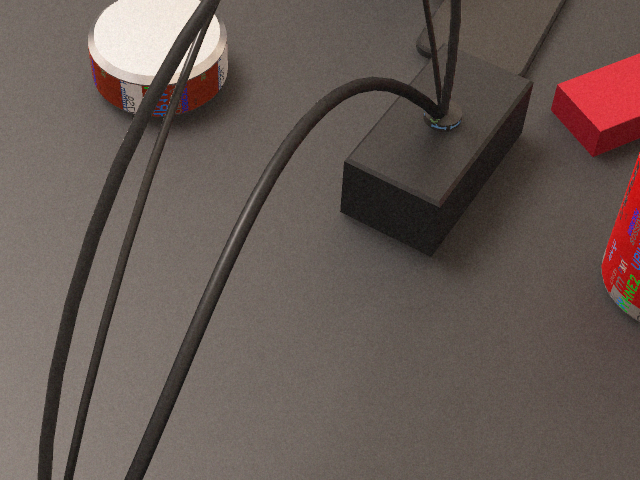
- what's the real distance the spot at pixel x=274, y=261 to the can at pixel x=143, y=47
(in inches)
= 6.4
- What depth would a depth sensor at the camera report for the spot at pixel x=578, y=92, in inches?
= 29.6
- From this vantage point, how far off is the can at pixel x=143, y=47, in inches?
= 29.4
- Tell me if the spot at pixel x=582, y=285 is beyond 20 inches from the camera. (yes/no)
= yes
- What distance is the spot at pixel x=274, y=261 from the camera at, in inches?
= 27.2
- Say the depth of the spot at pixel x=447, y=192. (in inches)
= 26.2
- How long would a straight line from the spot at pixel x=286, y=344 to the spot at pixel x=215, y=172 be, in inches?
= 5.1
